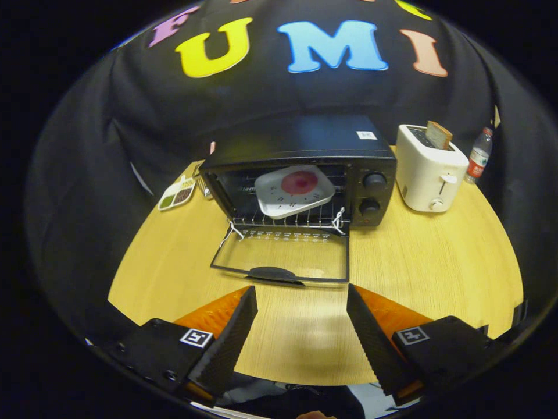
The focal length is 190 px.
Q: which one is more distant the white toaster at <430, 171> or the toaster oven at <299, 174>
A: toaster oven
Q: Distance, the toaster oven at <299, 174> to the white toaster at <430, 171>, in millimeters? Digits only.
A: 290
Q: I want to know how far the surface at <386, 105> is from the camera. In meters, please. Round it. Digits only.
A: 0.50
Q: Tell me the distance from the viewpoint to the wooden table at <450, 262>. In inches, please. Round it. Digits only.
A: 9
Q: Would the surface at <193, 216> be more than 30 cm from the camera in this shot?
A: Yes
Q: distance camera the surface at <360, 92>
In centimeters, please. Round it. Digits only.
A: 49
